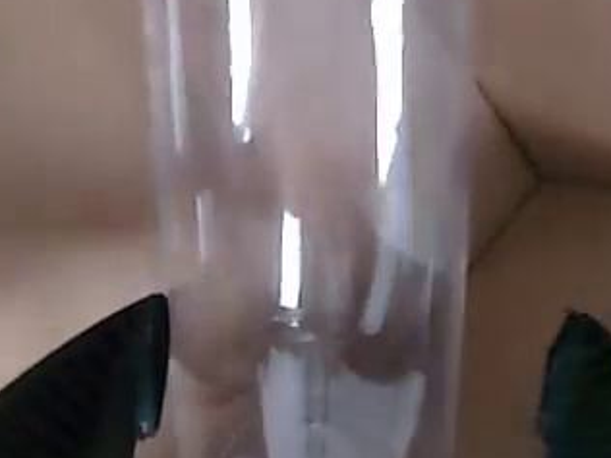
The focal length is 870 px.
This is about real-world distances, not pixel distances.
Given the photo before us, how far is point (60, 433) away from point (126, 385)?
0.044 feet

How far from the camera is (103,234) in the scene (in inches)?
6.02

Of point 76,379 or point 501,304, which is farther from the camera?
point 501,304

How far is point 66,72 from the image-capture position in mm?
145

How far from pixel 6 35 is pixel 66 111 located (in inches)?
0.62

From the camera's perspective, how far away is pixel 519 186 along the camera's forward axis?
0.611 feet

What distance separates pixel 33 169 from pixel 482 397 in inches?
3.35

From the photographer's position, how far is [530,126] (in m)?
0.177

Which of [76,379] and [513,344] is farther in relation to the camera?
[513,344]

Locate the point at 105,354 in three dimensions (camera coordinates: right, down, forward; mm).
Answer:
(-27, 17, 115)

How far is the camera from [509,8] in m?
0.152

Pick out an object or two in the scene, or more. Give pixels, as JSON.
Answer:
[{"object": "bottle", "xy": [308, 113]}]

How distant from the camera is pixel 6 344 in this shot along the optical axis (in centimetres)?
14.8

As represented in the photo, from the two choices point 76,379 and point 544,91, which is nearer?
point 76,379

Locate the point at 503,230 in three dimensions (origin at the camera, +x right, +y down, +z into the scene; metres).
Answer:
(0.041, 0.000, 0.186)

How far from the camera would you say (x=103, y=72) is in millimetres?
148

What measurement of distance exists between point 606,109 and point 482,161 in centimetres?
3.1

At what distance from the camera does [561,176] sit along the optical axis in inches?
7.22
